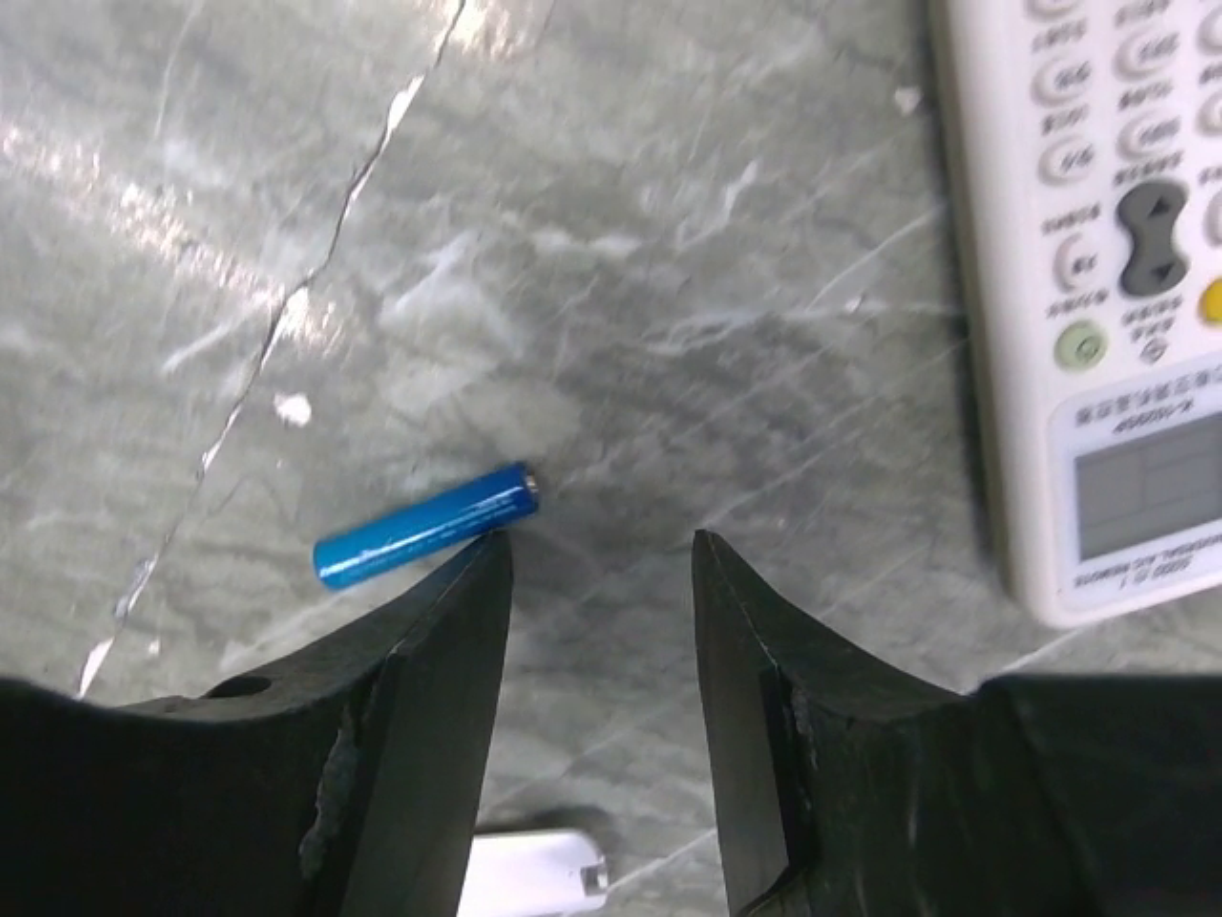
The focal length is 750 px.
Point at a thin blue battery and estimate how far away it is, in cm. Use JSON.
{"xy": [499, 497], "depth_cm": 14.2}
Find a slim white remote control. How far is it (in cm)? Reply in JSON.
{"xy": [1079, 104], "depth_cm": 11.0}
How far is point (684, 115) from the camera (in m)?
0.126
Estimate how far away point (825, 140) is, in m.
0.130
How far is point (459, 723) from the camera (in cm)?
10.6
